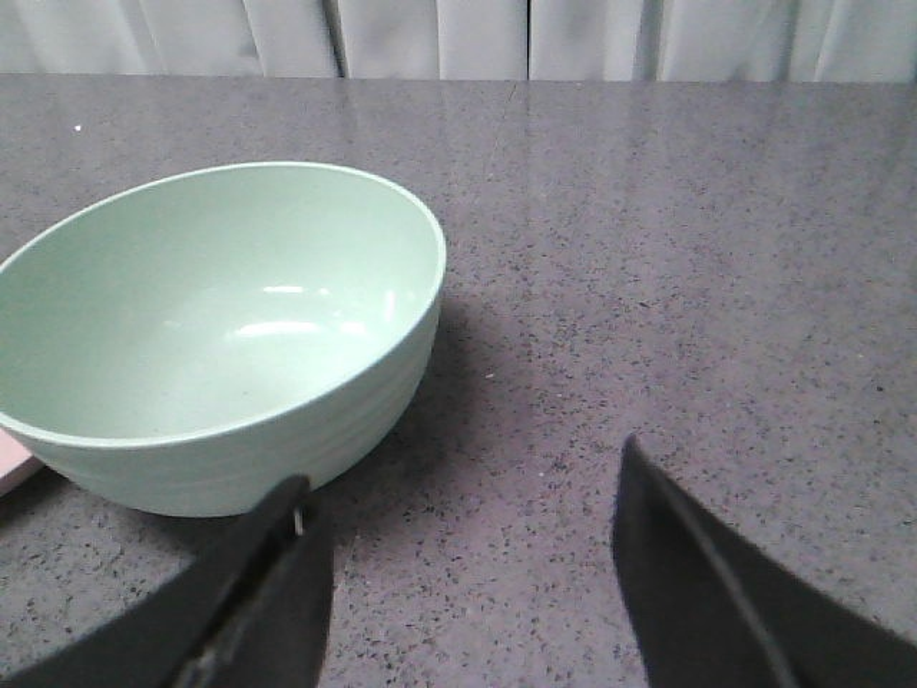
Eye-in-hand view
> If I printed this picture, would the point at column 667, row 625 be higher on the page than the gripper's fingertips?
No.
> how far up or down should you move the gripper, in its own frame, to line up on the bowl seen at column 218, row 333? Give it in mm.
69 mm down.
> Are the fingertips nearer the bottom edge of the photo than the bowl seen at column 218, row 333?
Yes.
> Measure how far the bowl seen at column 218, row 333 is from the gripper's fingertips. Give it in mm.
About 304 mm.
